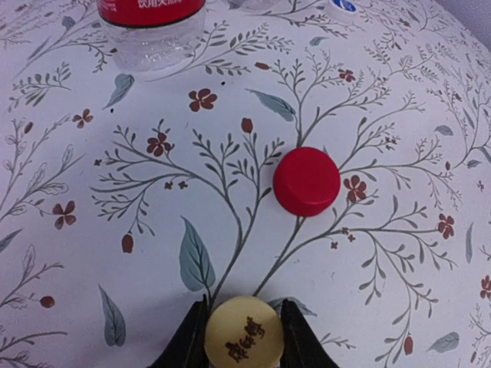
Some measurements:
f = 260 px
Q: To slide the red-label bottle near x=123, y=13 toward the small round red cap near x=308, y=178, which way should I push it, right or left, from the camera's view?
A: right
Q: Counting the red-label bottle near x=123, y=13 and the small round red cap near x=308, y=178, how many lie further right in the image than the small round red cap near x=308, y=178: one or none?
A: none
